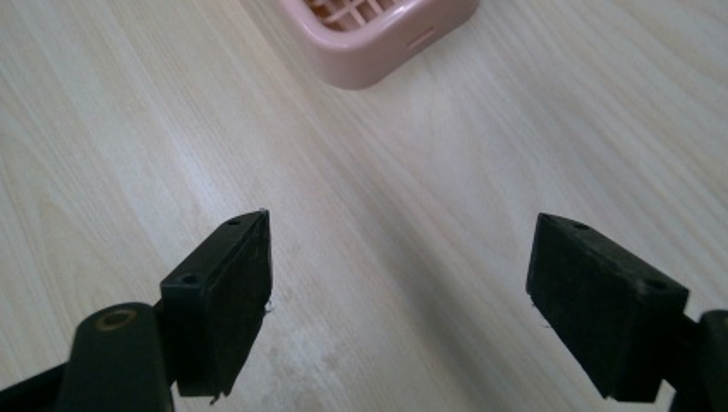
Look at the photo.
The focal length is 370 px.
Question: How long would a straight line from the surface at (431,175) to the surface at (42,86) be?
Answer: It's about 19.8 centimetres.

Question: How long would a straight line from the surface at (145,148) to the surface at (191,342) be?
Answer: It's about 14.4 centimetres.

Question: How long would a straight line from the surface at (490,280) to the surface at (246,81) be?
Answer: It's about 14.3 centimetres.

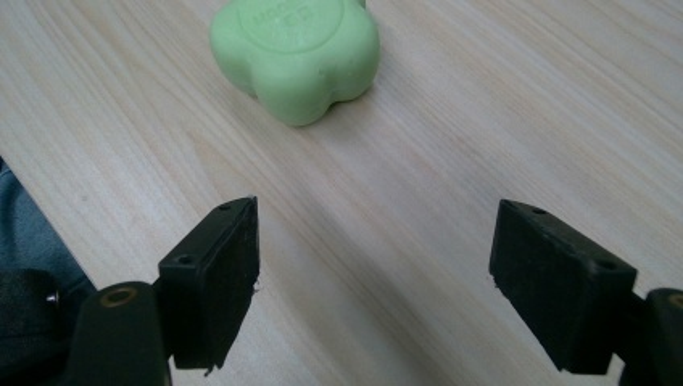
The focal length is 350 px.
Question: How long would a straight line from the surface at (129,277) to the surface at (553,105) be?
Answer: It's about 19.3 centimetres.

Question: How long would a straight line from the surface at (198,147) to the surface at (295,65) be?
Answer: It's about 6.0 centimetres.

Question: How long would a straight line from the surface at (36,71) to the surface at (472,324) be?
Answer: It's about 22.2 centimetres.

